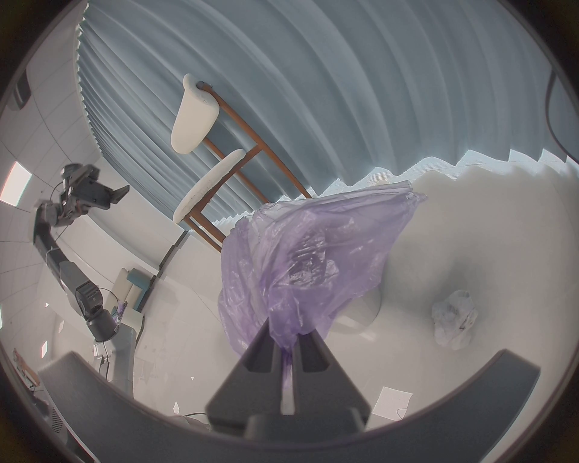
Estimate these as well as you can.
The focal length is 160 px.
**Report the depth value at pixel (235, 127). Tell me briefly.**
About 0.632 metres.

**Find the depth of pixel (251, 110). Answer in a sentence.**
The depth is 0.512 metres.

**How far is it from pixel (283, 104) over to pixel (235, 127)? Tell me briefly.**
About 0.264 metres, straight-line.

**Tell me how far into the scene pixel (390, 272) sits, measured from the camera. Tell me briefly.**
Looks like 0.371 metres.

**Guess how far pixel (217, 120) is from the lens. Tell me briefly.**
0.617 metres or so.

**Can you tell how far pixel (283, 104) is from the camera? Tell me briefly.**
Around 0.504 metres.

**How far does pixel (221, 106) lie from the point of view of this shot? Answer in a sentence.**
That's 0.470 metres.

